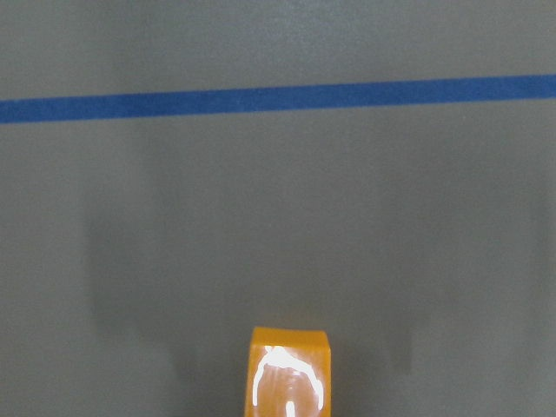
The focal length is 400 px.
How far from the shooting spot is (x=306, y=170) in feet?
0.56

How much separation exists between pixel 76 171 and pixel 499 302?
0.626 feet

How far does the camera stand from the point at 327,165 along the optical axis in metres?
0.17

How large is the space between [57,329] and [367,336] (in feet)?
0.44

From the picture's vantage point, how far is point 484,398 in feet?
0.57

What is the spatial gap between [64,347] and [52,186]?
71 millimetres

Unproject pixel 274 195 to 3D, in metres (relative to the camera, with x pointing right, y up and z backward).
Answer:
(-0.002, 0.005, -0.172)

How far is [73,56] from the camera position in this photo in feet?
0.56

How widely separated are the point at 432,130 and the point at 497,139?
0.03 metres

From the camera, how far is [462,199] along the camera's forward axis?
0.17 m

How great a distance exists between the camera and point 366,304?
174mm

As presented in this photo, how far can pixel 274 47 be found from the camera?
169 millimetres

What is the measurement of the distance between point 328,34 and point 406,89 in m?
0.04

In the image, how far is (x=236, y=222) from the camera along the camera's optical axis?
173 mm

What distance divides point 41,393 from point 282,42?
0.610ft

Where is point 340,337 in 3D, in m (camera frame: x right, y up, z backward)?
(0.027, -0.057, -0.175)

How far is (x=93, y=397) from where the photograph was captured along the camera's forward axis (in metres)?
0.18

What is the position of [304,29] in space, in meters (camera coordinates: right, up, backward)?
(0.011, 0.074, -0.169)
